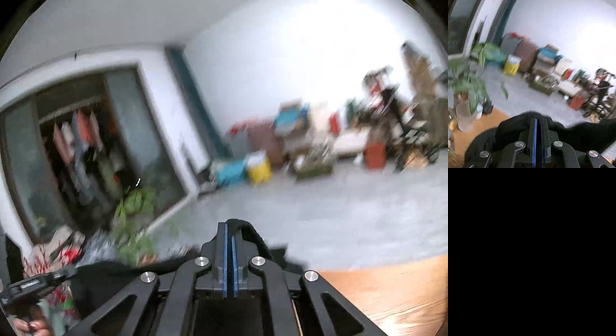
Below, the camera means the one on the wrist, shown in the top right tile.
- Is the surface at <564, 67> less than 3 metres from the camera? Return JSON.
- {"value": true}
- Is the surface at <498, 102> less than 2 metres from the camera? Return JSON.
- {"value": true}
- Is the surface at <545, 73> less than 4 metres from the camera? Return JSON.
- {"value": true}
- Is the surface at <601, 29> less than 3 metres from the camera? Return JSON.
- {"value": true}
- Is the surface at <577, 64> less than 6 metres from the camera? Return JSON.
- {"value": true}
